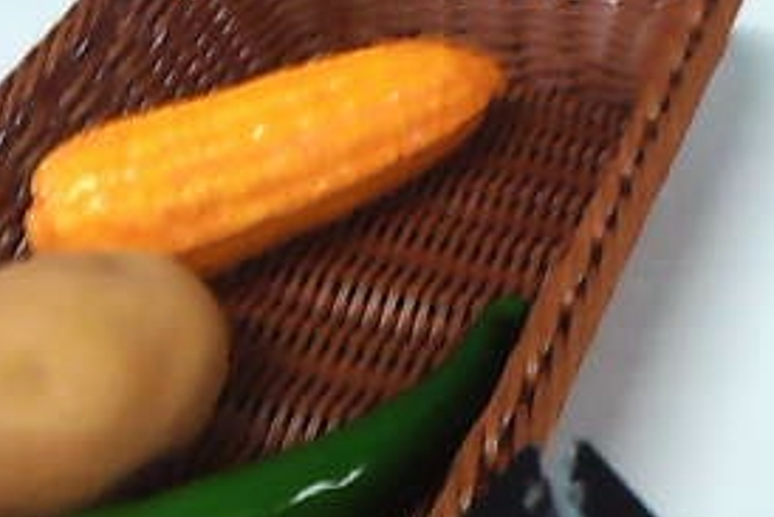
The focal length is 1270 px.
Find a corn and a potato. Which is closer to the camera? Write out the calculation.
Corn: at (210, 179), depth ≈ 34.3 cm
Potato: at (29, 379), depth ≈ 28.2 cm
Compare the depths: 28.2 < 34.3
Closer to the camera: potato
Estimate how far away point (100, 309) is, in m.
0.296
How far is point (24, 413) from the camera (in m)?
0.279
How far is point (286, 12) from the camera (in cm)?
45.0
